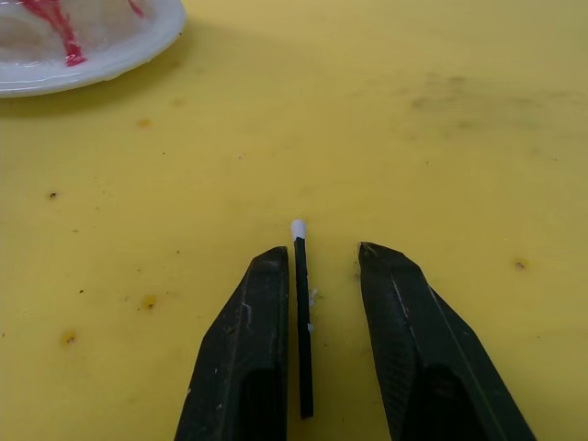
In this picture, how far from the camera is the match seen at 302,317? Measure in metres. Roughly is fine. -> Roughly 0.09 metres from the viewpoint.
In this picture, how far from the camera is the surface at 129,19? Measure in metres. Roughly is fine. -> Roughly 0.16 metres from the viewpoint.
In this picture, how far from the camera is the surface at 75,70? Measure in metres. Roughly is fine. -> Roughly 0.14 metres from the viewpoint.
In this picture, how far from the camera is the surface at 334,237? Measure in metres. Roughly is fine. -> Roughly 0.11 metres from the viewpoint.
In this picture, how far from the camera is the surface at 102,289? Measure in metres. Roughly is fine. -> Roughly 0.10 metres from the viewpoint.
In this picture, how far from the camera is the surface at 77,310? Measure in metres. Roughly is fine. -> Roughly 0.09 metres from the viewpoint.
